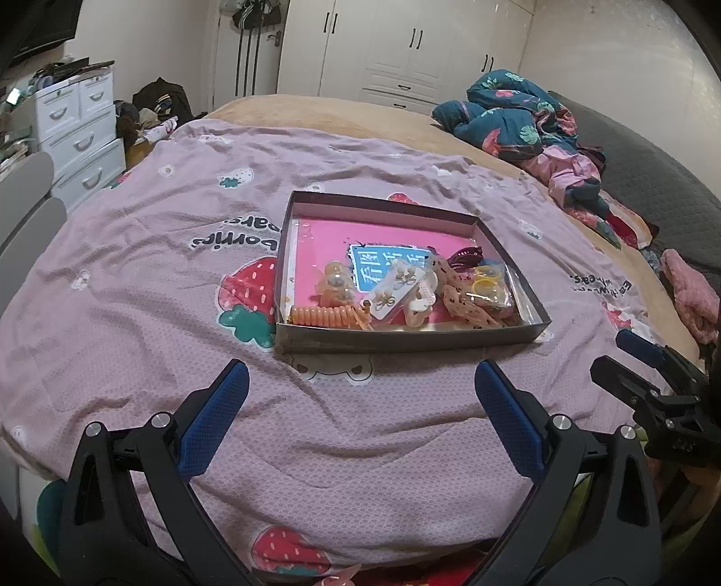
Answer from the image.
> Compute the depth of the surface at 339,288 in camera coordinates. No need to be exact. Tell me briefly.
Around 250 mm.
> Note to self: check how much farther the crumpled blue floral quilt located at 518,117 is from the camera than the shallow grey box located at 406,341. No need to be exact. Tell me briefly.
Around 739 mm deeper.
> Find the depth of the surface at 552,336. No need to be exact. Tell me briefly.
Estimated at 299 mm.
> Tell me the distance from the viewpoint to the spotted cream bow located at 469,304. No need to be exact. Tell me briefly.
The camera is 277 mm from the spotted cream bow located at 469,304.
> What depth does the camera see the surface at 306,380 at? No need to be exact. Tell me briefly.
Maybe 213 mm.
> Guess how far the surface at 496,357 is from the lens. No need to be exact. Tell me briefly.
Approximately 267 mm.
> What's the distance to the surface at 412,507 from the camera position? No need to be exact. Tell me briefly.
Maybe 147 mm.
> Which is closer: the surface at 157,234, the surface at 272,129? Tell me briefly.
Looks like the surface at 157,234.
